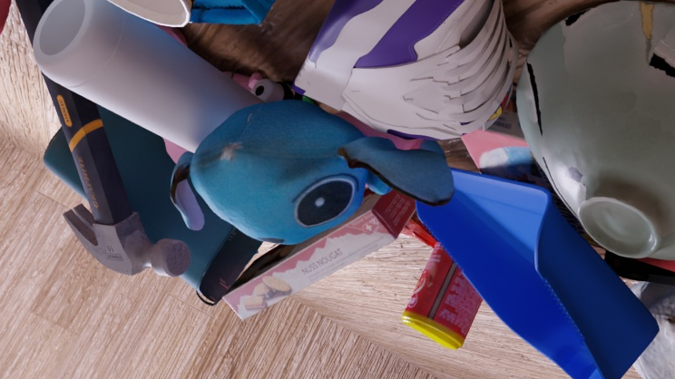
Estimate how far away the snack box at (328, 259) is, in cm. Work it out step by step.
Opposite edges: (227, 304), (412, 200)
Real span: about 22.1 cm
Span in the image = sqrt((412 - 227)^2 + (304 - 200)^2) = 212 px
Focal length: about 830 px
Depth = focal length * real span / span in the image = 830 * 22.1 / 212 = 86.5 cm
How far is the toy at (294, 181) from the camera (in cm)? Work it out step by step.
Opposite edges: (169, 182), (454, 182)
Real span: about 20.1 cm
Span in the image = 454 - 169 = 285 px
Depth = focal length * real span / span in the image = 830 * 20.1 / 285 = 58.5 cm
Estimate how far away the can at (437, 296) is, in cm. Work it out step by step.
Opposite edges: (442, 247), (406, 325)
Real span: about 8.7 cm
Span in the image = sqrt((442 - 406)^2 + (325 - 247)^2) = 86 px
Depth = focal length * real span / span in the image = 830 * 8.7 / 86 = 84.0 cm
